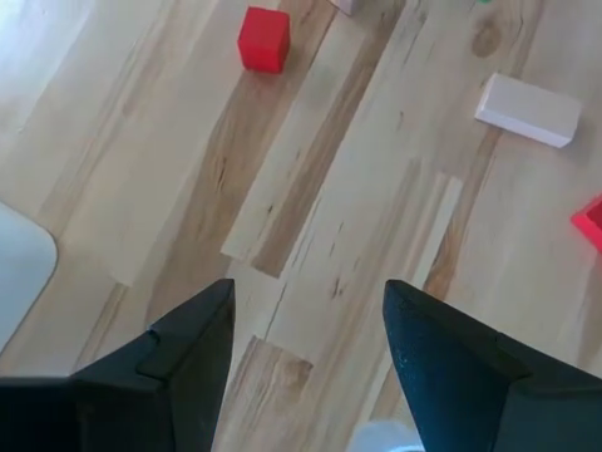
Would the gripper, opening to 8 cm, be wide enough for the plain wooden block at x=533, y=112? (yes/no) Yes
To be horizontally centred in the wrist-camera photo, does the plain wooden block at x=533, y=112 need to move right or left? left
